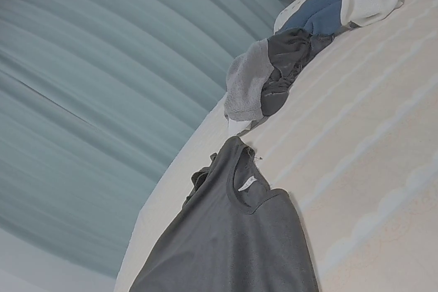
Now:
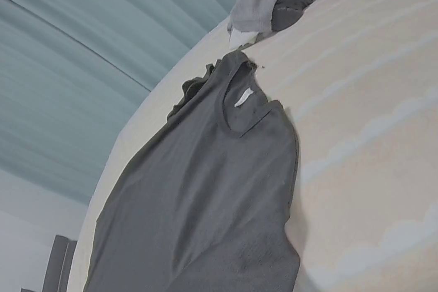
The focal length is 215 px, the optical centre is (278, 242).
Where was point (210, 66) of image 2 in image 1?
[214, 155]
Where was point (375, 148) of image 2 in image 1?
[365, 250]
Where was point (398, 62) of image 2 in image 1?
[378, 148]
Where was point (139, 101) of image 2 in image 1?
[156, 179]
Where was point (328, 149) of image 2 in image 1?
[325, 252]
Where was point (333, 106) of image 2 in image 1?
[325, 204]
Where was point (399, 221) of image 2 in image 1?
out of view
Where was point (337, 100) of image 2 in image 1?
[328, 198]
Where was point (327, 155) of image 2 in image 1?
[325, 259]
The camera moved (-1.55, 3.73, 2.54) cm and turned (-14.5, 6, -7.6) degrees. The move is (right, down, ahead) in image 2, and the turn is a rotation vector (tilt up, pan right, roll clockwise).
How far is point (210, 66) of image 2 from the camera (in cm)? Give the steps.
In image 1: (214, 155)
Lens distortion: too large to triangulate
Estimated depth ~ 33.7 cm
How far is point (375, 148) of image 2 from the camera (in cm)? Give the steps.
In image 1: (365, 250)
Lens distortion: too large to triangulate
Estimated depth ~ 13.1 cm
